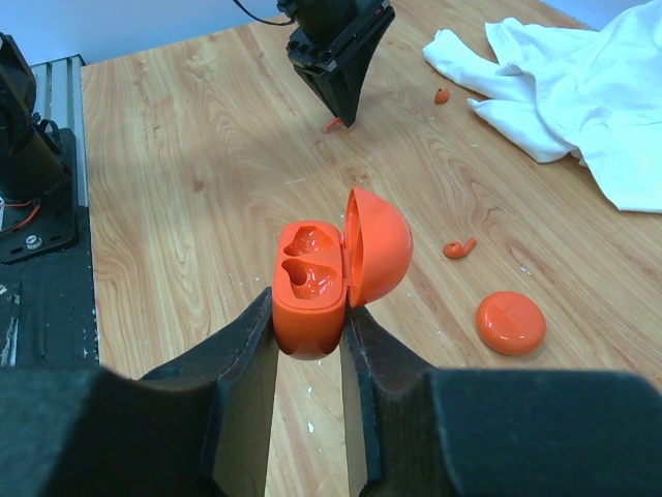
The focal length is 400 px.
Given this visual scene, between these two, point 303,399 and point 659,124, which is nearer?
point 303,399

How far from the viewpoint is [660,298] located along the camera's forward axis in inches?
12.50

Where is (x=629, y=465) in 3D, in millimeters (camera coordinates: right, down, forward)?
(23, 16, 30)

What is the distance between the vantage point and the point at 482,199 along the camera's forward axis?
0.393m

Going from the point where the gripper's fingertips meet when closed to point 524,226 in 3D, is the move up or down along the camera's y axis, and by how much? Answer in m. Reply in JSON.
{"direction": "up", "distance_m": 0.038}

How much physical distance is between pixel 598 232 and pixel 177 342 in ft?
1.242

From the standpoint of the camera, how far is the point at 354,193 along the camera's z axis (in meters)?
0.125

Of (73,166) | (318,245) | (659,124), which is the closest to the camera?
(318,245)

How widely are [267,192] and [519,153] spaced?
0.272m

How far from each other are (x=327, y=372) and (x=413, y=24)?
1.830ft

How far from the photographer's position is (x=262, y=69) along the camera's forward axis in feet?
1.860

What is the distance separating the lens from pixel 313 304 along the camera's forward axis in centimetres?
10.5

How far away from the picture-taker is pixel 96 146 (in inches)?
19.17

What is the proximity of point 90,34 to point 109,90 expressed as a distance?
127mm

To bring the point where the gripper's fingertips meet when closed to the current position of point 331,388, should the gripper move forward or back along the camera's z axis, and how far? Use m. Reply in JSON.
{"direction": "forward", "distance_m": 0.144}

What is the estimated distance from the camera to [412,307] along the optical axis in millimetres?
328

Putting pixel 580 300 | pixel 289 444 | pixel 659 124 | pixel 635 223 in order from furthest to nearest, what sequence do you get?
1. pixel 659 124
2. pixel 635 223
3. pixel 580 300
4. pixel 289 444

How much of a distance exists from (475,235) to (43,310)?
1.276ft

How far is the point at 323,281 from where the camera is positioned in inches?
4.59

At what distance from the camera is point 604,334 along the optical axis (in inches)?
11.93

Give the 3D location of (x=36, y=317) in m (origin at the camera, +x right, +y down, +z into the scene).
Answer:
(-0.251, 0.062, 0.343)

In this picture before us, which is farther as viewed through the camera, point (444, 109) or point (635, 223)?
point (444, 109)

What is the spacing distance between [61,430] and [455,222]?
1.235 ft

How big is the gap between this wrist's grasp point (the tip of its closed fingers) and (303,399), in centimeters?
16.8

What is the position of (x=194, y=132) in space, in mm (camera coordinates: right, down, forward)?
(-163, -139, 490)

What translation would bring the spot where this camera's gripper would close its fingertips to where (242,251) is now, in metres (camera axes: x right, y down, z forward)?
(-0.073, -0.015, 0.225)

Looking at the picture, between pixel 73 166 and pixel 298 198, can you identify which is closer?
pixel 298 198
